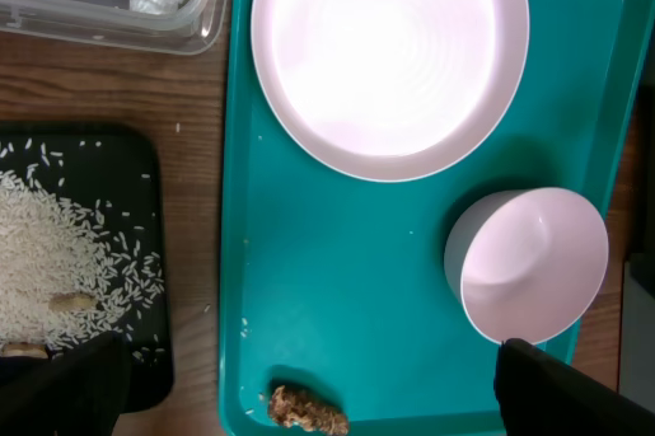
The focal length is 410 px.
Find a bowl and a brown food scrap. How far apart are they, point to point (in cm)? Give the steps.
Bowl: at (525, 244), depth ≈ 33.1 cm
Brown food scrap: at (74, 301), depth ≈ 27.7 cm
Difference across the image ≈ 33.4 cm
Depth difference = 33.1 - 27.7 = 5.4 cm
Total distance = √(difference across the image² + depth difference²) = √(33.4² + 5.4²) = 33.8 cm
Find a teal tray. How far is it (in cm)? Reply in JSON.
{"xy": [361, 333], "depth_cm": 32.9}
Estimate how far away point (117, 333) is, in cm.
29.0
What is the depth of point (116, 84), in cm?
25.6
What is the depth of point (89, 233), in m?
0.270
